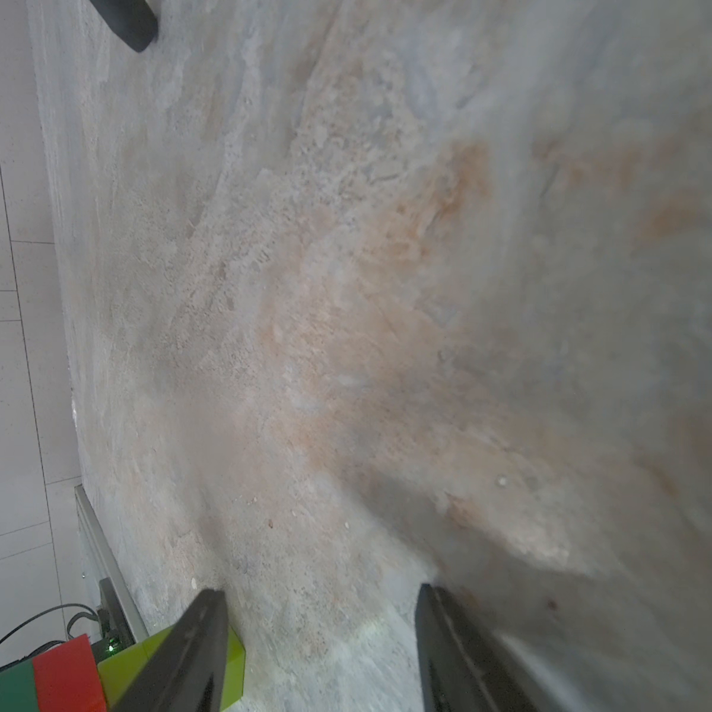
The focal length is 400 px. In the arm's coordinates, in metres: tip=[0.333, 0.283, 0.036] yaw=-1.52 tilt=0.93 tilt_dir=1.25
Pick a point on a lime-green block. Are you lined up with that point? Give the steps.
Lime-green block: at (125, 663)
Going straight down, the gripper lands at: (385, 567)
Gap right in the picture ≈ -0.117 m
Gap up in the picture ≈ -0.089 m
Picture right, in the arm's axes = (cos(yaw), sin(yaw)) = (cos(-1.52), sin(-1.52)) = (0.051, -0.999)
Picture up, in the arm's axes = (-sin(yaw), cos(yaw)) = (0.999, 0.051)
Move = gap right * picture right + gap up * picture up = -0.117 * (0.051, -0.999) + (-0.089) * (0.999, 0.051) = (-0.095, 0.112) m
Target = tip + move = (0.333, 0.283) + (-0.095, 0.112) = (0.238, 0.395) m
Distance to move = sqrt((-0.095)^2 + 0.112^2) = 0.147 m
Lined up (within 0.02 m)? 0.147 >= 0.02, so no
